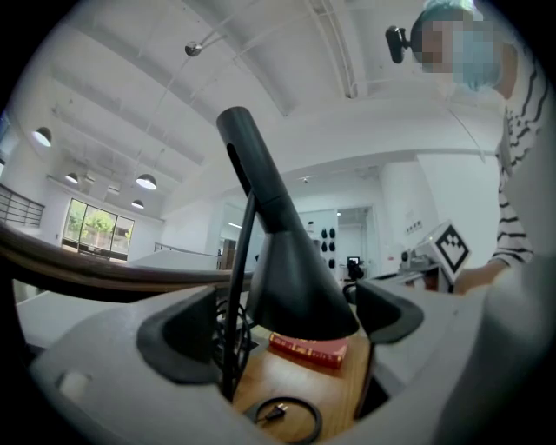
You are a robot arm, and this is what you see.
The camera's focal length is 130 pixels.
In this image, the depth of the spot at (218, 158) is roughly 3.11 m.
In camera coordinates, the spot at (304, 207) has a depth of 3.73 m.
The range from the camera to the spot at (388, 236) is 2.46 m.
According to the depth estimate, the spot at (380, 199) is 2.81 m from the camera.
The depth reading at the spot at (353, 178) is 3.30 m.
